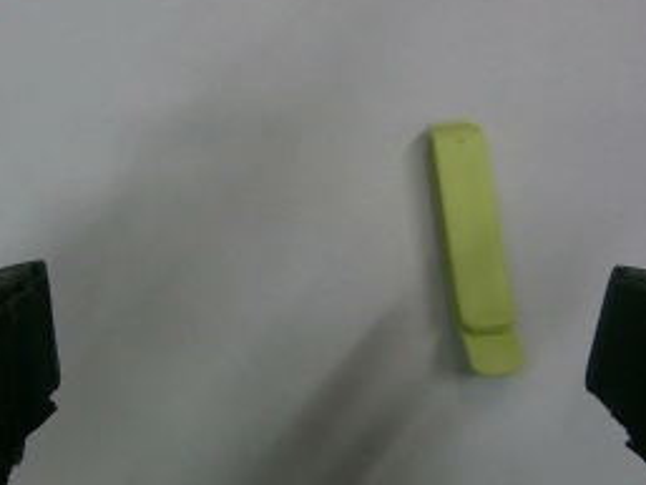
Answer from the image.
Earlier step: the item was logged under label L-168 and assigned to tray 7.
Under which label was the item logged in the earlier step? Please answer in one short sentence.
The item was logged under label L-168.
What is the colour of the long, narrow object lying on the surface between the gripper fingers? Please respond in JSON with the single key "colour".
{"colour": "yellow-green"}
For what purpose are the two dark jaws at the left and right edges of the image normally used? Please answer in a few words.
Gripping and holding objects
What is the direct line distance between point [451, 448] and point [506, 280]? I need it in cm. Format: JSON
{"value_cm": 4.6}
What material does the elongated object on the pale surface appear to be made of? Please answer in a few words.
Apparently plastic
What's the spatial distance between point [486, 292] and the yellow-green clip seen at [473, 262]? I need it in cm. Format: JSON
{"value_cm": 0.8}
